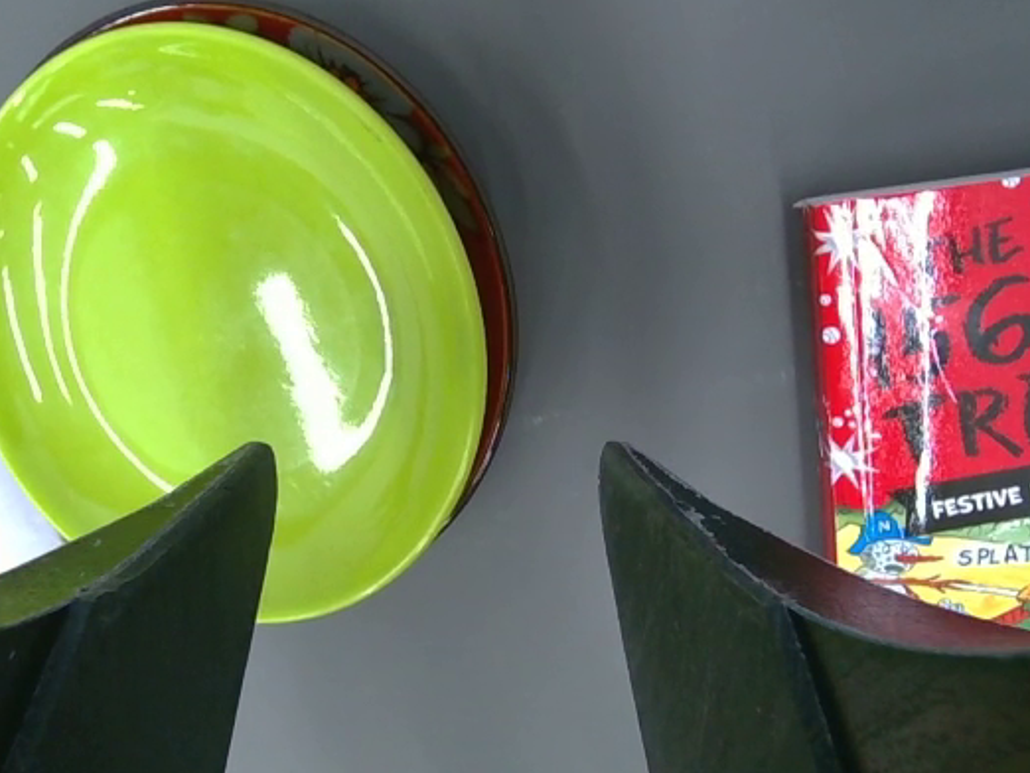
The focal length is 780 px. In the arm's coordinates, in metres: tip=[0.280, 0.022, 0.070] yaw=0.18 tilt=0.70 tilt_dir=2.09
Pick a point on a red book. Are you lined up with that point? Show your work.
Red book: at (950, 286)
Spot straight below the gripper: (471, 417)
Error right in the picture ≈ 0.096 m
Error up in the picture ≈ 0.032 m
Picture right, in the arm's axes = (cos(yaw), sin(yaw)) = (cos(0.18), sin(0.18)) = (0.984, 0.179)
Picture up, in the arm's axes = (-sin(yaw), cos(yaw)) = (-0.179, 0.984)
Move = error right × picture right + error up × picture up = 0.096 × (0.984, 0.179) + 0.032 × (-0.179, 0.984) = (0.089, 0.049) m
Goal = tip + move = (0.280, 0.022) + (0.089, 0.049) = (0.369, 0.071) m
Length of the move = √(0.089² + 0.049²) = 0.102 m
Lined up (within 0.02 m)? 0.102 ≥ 0.02, so no
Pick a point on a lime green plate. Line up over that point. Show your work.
Lime green plate: at (208, 259)
Spot straight below the gripper: (471, 417)
Error right in the picture ≈ -0.074 m
Error up in the picture ≈ 0.032 m
Picture right, in the arm's axes = (cos(yaw), sin(yaw)) = (cos(0.18), sin(0.18)) = (0.984, 0.179)
Picture up, in the arm's axes = (-sin(yaw), cos(yaw)) = (-0.179, 0.984)
Move = error right × picture right + error up × picture up = -0.074 × (0.984, 0.179) + 0.032 × (-0.179, 0.984) = (-0.079, 0.018) m
Goal = tip + move = (0.280, 0.022) + (-0.079, 0.018) = (0.201, 0.040) m
Length of the move = √((-0.079)² + 0.018²) = 0.081 m
Already lined up (within 0.02 m)? 0.081 ≥ 0.02, so no
